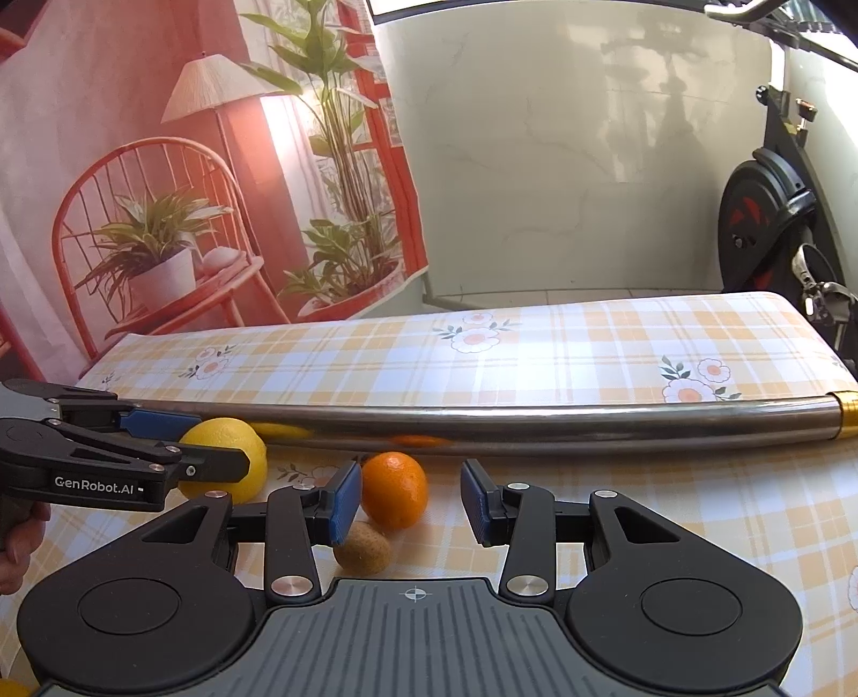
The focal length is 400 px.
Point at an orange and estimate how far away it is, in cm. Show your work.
Pixel: (394, 497)
Edges: (394, 452), (394, 529)
Span in the image = 529 - 452 = 77 px
True span ≈ 3.8 cm
Distance from the camera = focal length × true span / span in the image = 400 × 3.8 / 77 = 19.7 cm
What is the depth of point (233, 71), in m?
0.589
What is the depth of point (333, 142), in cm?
83.2
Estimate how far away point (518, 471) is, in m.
0.208
